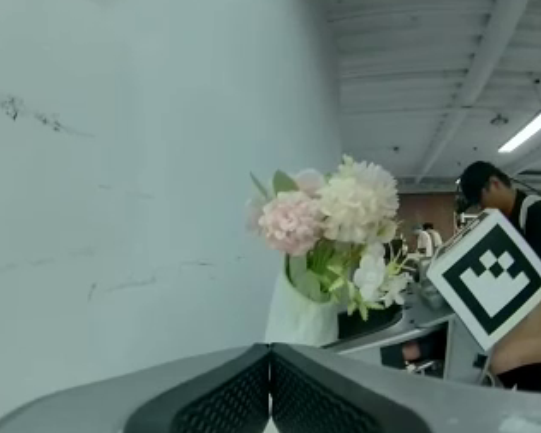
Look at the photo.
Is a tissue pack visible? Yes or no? no
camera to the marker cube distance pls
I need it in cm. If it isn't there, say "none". 12.6 cm
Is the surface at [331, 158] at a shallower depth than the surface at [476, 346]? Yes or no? no
